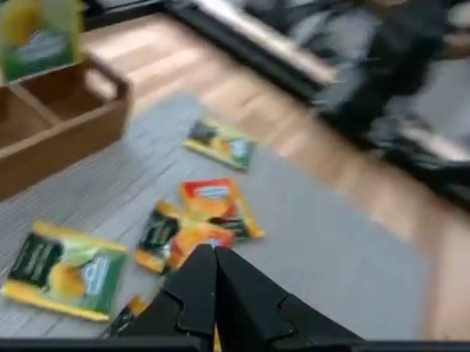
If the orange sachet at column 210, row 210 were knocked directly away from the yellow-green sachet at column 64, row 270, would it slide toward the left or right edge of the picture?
right

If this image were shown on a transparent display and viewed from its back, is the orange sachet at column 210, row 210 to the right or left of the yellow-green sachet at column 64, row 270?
left

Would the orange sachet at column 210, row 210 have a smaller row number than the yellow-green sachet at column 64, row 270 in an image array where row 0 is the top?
yes

